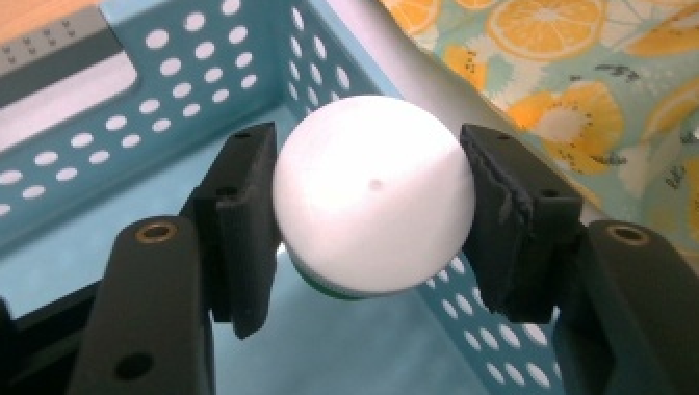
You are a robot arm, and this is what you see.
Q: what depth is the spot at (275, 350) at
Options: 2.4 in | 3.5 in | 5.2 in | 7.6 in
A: 7.6 in
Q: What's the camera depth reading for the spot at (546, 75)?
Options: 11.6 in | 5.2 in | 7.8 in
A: 7.8 in
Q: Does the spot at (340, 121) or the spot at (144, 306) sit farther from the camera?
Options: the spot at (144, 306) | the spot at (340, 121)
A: the spot at (340, 121)
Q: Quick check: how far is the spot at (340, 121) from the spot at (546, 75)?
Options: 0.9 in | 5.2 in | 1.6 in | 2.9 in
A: 5.2 in
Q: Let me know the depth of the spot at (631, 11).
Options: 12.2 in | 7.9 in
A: 7.9 in
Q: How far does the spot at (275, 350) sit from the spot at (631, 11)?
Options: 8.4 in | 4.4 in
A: 8.4 in
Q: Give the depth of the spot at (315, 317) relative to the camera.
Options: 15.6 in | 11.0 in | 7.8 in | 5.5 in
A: 7.8 in
